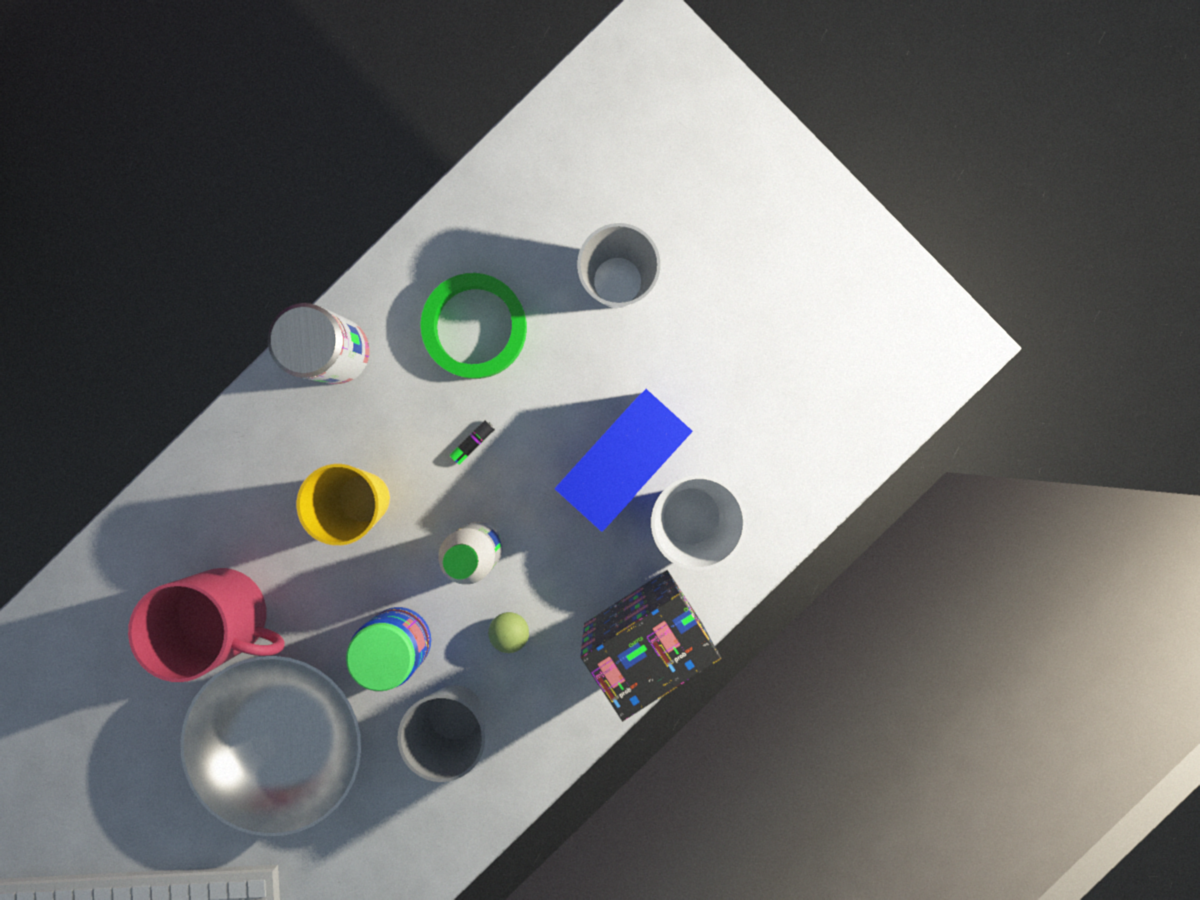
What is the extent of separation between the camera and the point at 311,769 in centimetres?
108.7

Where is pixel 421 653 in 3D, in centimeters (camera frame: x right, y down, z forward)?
(-16.7, 19.1, 102.7)

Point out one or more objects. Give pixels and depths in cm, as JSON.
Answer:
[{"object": "mug", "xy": [194, 625], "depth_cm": 108.7}, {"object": "can", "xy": [317, 344], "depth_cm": 96.6}]

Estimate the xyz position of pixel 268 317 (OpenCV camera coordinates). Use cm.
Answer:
(-55.2, -22.0, 182.4)

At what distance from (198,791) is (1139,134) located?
1715mm

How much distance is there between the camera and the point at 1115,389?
1819mm

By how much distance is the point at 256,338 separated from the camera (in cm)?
182.4

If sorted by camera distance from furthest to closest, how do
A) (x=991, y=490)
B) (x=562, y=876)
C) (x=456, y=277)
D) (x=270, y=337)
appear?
(x=562, y=876)
(x=991, y=490)
(x=456, y=277)
(x=270, y=337)

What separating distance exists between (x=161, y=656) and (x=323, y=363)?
0.317 meters

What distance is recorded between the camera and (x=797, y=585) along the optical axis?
1.824 m

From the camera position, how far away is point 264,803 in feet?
3.512

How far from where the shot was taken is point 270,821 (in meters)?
1.055

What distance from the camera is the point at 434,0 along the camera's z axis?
1.818 meters

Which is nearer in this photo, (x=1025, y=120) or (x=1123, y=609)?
(x=1123, y=609)

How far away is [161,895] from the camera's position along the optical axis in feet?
3.534

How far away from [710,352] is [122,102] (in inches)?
49.58

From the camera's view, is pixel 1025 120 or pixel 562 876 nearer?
pixel 562 876

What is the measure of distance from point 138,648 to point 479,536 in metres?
0.322
